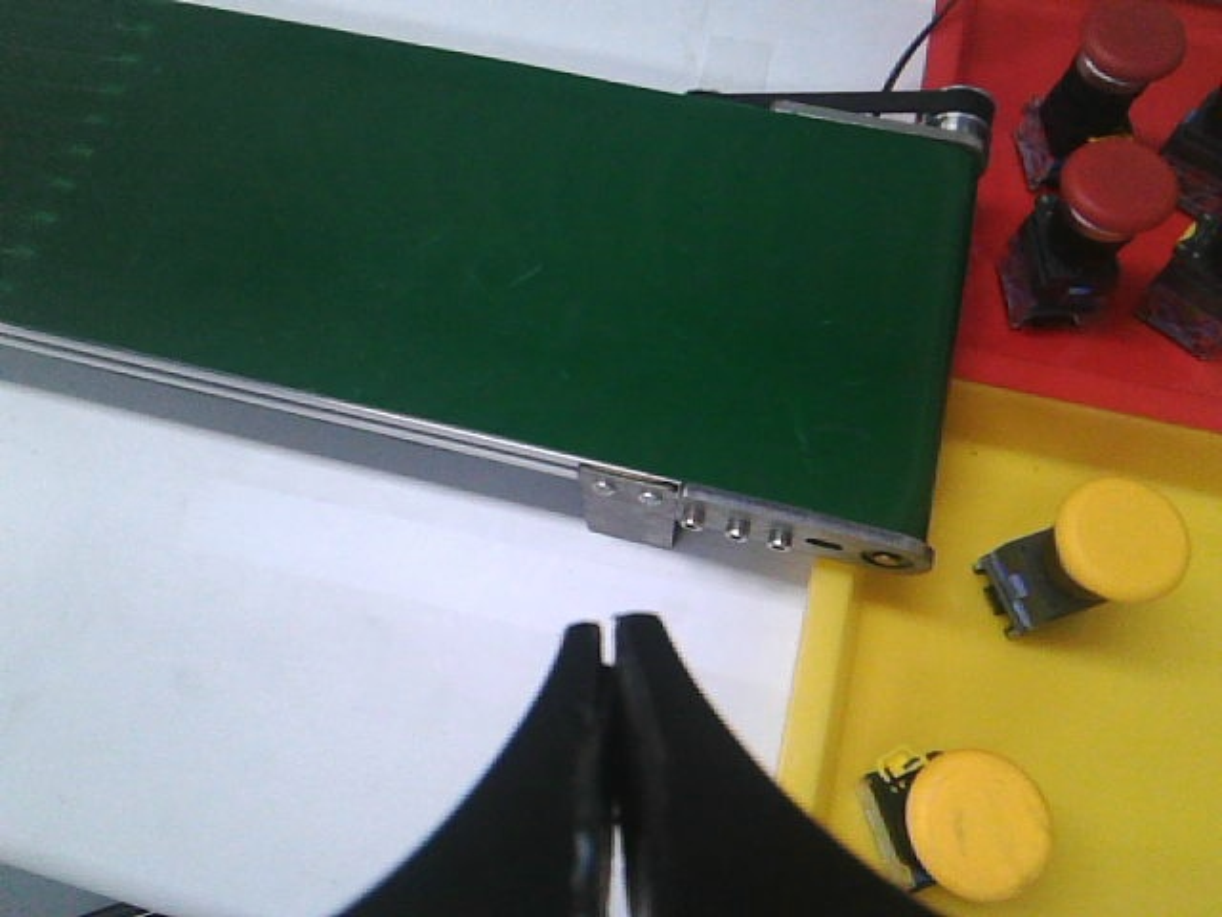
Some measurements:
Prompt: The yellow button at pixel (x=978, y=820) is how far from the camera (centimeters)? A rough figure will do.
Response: 25cm

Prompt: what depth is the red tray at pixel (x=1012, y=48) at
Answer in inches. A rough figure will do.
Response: 17in

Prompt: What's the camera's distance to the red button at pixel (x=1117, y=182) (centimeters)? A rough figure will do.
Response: 32cm

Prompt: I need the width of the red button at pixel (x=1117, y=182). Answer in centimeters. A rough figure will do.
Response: 4cm

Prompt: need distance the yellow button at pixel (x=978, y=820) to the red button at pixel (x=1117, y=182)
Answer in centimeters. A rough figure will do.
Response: 21cm

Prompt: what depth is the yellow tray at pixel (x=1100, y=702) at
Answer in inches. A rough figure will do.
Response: 13in

